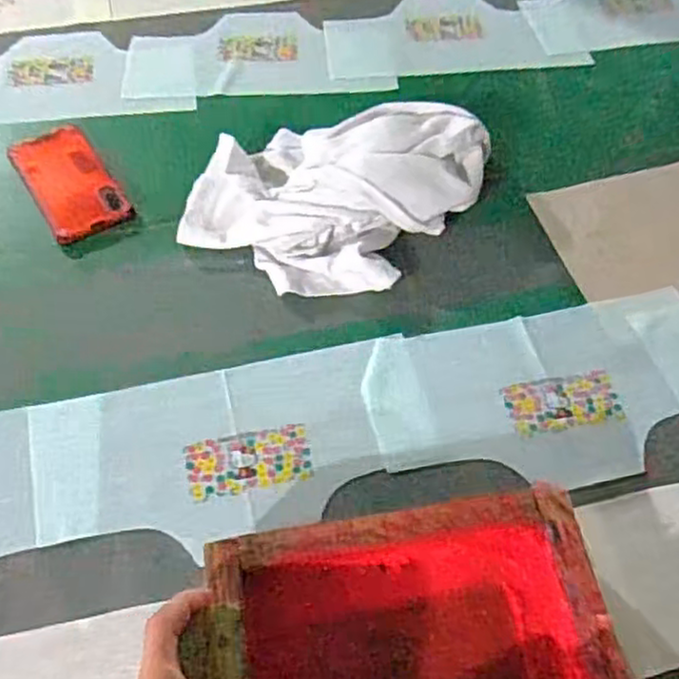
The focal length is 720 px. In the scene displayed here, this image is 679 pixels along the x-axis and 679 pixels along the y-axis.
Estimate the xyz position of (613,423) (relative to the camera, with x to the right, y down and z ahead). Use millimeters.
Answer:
(231, 71, 607)

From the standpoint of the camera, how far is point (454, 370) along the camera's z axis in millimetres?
632

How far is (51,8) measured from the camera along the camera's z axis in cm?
92.5

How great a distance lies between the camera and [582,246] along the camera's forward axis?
718 mm

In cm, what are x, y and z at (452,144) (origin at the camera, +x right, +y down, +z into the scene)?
(11.0, -19.0, 70.2)

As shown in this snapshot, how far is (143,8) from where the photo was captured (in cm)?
92.7

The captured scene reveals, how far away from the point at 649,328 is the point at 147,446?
1.492ft

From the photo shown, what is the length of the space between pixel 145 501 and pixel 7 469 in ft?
0.382

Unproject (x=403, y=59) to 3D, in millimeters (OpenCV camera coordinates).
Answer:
(79, -343, 884)

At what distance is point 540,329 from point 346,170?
23.6cm

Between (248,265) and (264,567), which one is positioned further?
(248,265)

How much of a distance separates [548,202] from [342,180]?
21.7cm

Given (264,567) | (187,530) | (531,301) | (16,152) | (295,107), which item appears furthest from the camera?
(295,107)

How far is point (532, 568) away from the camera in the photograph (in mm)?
501

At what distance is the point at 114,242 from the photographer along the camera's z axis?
72.3 centimetres

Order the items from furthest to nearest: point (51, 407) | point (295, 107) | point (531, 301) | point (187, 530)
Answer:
point (295, 107)
point (531, 301)
point (51, 407)
point (187, 530)

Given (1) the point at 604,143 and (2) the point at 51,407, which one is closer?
(2) the point at 51,407

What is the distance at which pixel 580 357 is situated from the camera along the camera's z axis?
0.640 meters

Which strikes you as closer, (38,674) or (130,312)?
(38,674)

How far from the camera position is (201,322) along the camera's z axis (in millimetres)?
747

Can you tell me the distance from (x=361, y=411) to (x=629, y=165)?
1.460 feet

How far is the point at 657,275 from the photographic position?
2.315 ft

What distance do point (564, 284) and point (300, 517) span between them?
0.339 m
